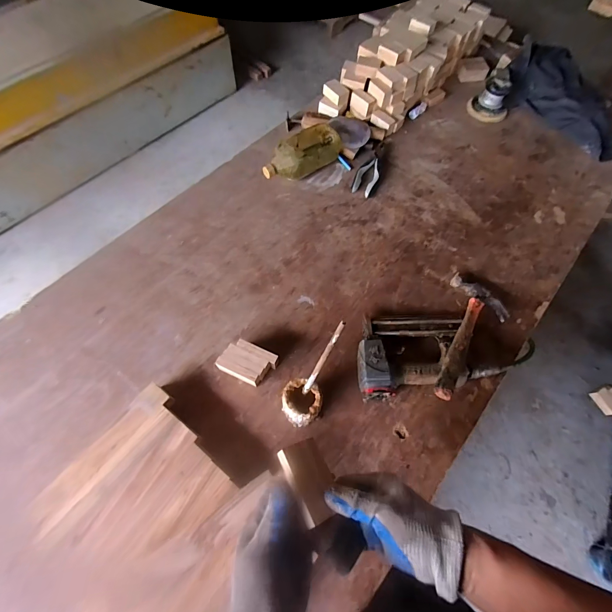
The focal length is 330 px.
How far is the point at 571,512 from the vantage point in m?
1.200

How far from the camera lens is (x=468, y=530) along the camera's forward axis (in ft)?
1.063

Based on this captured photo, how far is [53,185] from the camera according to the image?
4.952 ft

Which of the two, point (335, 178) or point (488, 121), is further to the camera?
point (488, 121)

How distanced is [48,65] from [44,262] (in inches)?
31.20

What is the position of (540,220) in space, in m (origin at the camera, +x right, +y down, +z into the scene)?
(0.579, -0.211, 0.821)

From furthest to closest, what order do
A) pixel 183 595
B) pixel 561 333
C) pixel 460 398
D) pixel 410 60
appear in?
pixel 561 333 → pixel 410 60 → pixel 460 398 → pixel 183 595

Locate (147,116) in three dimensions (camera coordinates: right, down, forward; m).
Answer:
(-0.783, -0.937, 1.650)

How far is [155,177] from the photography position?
164.5cm

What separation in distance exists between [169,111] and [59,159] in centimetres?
58.2

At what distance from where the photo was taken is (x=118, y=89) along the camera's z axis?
1484mm

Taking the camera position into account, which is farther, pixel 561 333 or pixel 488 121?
pixel 561 333

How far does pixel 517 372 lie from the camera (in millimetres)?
1363

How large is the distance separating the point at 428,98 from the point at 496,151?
0.251 meters

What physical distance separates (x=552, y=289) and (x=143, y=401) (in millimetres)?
855

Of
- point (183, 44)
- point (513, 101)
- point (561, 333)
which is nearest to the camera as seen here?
point (513, 101)

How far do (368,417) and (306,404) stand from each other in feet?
0.477

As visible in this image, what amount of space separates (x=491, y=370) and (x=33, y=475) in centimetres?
82.5

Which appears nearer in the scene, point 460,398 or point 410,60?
point 460,398

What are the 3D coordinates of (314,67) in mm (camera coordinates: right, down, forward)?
(57, -1530, 2131)

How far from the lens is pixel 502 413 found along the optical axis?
1.330m

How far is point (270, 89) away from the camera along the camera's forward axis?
6.321 feet

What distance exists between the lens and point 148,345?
650 mm
